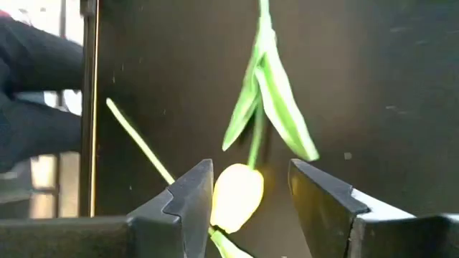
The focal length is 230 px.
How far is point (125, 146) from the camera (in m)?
0.24
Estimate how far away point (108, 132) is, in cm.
25.1
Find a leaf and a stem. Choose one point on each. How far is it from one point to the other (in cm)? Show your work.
Leaf: pixel (282, 112), depth ≈ 17.3 cm
Stem: pixel (257, 136), depth ≈ 18.3 cm
Difference in the image plane ≈ 2.6 cm
Depth difference = 18.3 - 17.3 = 1.0 cm
Straight-line distance = √(difference in the image plane² + depth difference²) = √(2.6² + 1.0²) = 2.8 cm
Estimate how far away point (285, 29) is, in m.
0.18
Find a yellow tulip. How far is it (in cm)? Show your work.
Location: (238, 189)
Edges: (220, 227), (250, 168)
Span in the image = √((250 - 220)² + (227 - 168)²) = 66 px
Actual span ≈ 5.3 cm
Depth = focal length · actual span / span in the image = 230 · 5.3 / 66 = 18.5 cm
